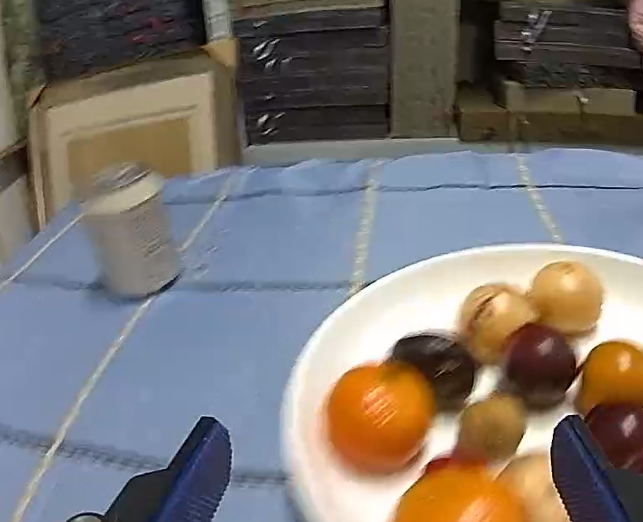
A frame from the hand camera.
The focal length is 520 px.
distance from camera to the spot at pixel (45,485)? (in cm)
23.0 cm

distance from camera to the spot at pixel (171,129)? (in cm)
125.4 cm

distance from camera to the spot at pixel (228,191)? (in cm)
55.0 cm

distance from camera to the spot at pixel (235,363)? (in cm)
30.3 cm

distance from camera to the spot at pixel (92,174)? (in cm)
132.7 cm

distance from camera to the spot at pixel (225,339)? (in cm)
32.7 cm

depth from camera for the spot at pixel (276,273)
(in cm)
39.1 cm

